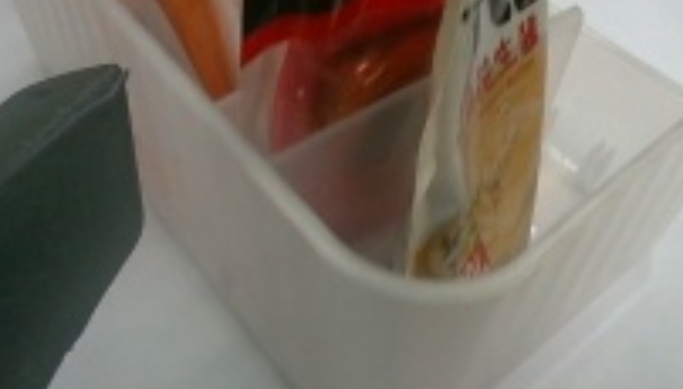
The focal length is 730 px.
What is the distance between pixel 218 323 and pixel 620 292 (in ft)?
0.41

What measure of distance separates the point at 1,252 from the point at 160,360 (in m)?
0.14

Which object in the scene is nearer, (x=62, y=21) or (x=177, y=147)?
(x=177, y=147)

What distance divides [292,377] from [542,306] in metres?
0.07

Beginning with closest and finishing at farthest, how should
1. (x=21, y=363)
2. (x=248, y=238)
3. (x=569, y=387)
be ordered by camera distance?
(x=21, y=363) → (x=248, y=238) → (x=569, y=387)

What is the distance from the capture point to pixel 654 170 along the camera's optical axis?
0.484 feet

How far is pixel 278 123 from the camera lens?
0.18 metres

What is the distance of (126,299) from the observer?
22.1 centimetres

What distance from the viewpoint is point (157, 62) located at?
0.499ft

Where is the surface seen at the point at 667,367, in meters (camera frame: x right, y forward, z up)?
(0.095, 0.212, -0.050)

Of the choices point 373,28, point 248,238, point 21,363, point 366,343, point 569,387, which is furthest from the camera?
point 569,387

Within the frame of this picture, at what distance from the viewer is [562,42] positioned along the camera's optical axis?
22.7 centimetres

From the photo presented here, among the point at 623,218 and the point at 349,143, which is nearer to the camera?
the point at 623,218

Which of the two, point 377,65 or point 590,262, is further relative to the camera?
point 377,65

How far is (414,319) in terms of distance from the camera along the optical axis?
0.13m

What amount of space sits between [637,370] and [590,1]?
192mm

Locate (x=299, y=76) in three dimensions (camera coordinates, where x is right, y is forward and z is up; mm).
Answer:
(-9, 169, 28)

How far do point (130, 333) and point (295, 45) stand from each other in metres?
0.10

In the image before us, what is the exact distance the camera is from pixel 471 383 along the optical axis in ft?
0.57

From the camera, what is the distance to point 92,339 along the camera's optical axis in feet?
0.69

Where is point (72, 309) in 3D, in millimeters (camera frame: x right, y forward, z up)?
(-28, 82, -12)

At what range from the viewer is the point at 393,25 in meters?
0.18

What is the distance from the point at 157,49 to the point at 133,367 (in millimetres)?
94
